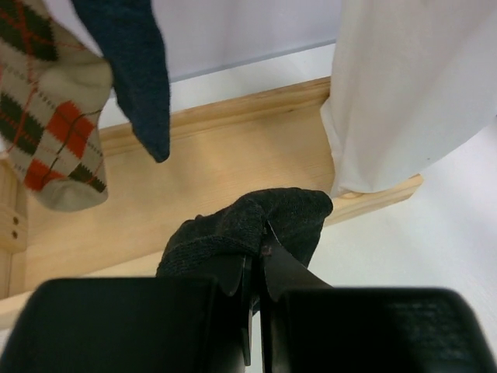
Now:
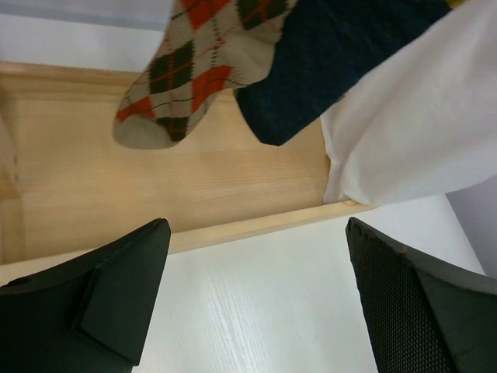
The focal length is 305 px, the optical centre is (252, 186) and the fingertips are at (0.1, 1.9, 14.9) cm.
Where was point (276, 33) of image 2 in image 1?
[85, 50]
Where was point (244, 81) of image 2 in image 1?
[93, 109]
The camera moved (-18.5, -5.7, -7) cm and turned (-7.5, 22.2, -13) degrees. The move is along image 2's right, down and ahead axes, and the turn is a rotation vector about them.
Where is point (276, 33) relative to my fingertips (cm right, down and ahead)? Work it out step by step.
Match in image 1: (85, 50)
Lens distortion: small
Corrected for the turn = (85, 50) rotated by (7.5, -22.2, 13) degrees = (-87, -136)
Disparity in x = -87 - 276 = -363 px
Pixels from centre = -87 - 252 = -339 px
Depth = (focal length * move right - pixels from centre * move ahead) / disparity = (305 * (-18.5) - (-339) * (-7)) / (-363) = (-5642.5 - 2373) / (-363) = -8015.5 / (-363) = 22.1 cm
Right of the camera = (x - centre x) * depth / focal length = (276 - 252) * 22.1 / 305 = 1.7 cm
Down from the camera = (y - centre y) * depth / focal length = (33 - 186) * 22.1 / 305 = -11.1 cm
From the fingertips = (right, down, depth) - fingertips = (1.7, -11.1, 22.1) - (0.1, 1.9, 14.9) = (1.6, -13.0, 7.2) cm
Would closing now pinch that exact spot? no
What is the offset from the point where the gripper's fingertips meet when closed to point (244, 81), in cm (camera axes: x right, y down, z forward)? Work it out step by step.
Match in image 1: (93, 109)
Lens distortion: small
Corrected for the turn = (93, 109) rotated by (7.5, -22.2, 13) degrees = (-85, -40)
Disparity in x = -85 - 244 = -329 px
Pixels from centre = -85 - 252 = -337 px
Depth = (focal length * move right - pixels from centre * move ahead) / disparity = (305 * (-18.5) - (-337) * (-7)) / (-329) = (-5642.5 - 2359) / (-329) = -8001.5 / (-329) = 24.3 cm
Right of the camera = (x - centre x) * depth / focal length = (244 - 252) * 24.3 / 305 = -0.6 cm
Down from the camera = (y - centre y) * depth / focal length = (81 - 186) * 24.3 / 305 = -8.4 cm
From the fingertips = (right, down, depth) - fingertips = (-0.6, -8.4, 24.3) - (0.1, 1.9, 14.9) = (-0.7, -10.3, 9.4) cm
Would closing now pinch that exact spot? no
